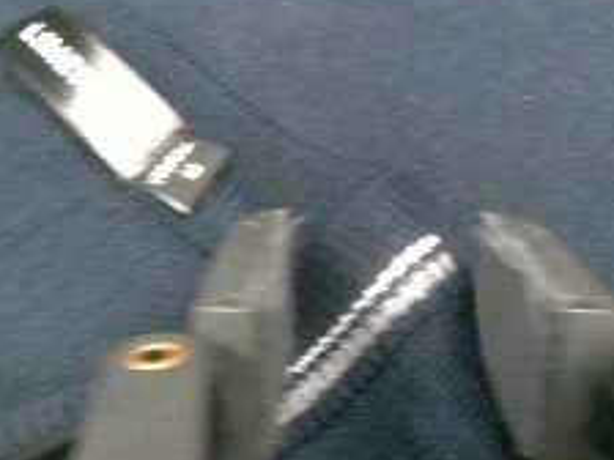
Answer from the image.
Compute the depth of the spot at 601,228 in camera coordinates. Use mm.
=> 92 millimeters
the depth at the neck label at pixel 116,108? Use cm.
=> 11 centimeters
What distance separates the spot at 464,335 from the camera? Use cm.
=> 9 centimeters
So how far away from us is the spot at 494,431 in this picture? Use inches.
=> 3 inches
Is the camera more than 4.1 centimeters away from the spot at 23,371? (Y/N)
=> Y
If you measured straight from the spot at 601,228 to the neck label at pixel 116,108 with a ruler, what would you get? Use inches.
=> 3 inches
